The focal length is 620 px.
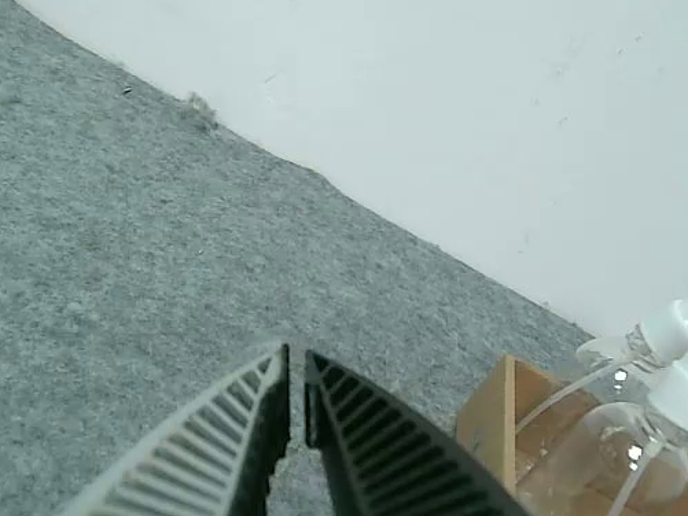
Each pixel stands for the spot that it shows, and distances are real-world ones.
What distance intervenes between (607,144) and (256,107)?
0.234 m

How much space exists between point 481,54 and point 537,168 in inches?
3.29

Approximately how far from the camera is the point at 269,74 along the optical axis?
16.59 inches

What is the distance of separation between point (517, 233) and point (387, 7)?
0.582 ft

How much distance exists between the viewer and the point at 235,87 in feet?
1.420

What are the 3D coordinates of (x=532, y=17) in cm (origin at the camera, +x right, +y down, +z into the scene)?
(10.8, -13.8, 35.8)

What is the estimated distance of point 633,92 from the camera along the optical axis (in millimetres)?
365

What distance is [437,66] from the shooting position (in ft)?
1.275

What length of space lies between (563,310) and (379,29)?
0.242 m

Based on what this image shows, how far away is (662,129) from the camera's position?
371 mm

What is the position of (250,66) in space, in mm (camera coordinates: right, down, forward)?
(-63, -129, 422)

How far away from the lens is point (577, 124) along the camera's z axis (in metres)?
0.384

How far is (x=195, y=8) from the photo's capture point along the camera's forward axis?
410 millimetres

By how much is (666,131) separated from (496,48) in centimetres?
11.3

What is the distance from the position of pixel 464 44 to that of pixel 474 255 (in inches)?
6.10

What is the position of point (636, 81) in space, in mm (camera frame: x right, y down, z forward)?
(170, -103, 361)

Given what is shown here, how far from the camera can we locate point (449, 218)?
0.449 meters

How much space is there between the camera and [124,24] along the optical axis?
428 millimetres
